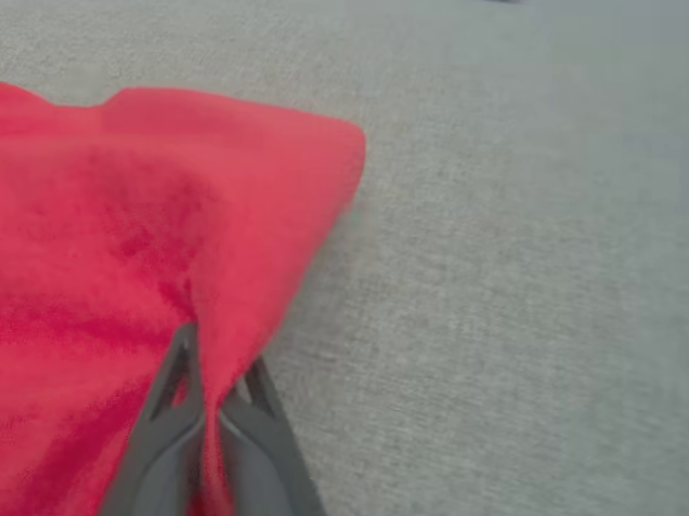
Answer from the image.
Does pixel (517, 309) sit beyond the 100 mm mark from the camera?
yes
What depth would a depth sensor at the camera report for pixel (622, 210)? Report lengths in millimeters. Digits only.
186
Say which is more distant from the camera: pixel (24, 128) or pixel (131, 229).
pixel (24, 128)
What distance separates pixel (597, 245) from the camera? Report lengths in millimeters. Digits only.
175
